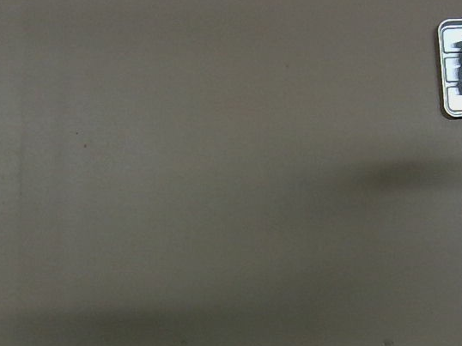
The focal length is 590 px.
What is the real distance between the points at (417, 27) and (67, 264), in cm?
62.0
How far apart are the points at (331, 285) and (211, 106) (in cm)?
31.6
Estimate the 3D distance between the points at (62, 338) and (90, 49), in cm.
42.6
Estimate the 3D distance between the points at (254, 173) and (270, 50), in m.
0.188
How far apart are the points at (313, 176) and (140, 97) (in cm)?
28.2
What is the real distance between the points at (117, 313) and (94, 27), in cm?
42.5
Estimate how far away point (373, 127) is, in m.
0.864
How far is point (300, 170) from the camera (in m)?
0.855
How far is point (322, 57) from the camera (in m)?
0.877
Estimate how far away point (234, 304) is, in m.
0.841
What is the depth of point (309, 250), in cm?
85.0
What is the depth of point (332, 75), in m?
0.874
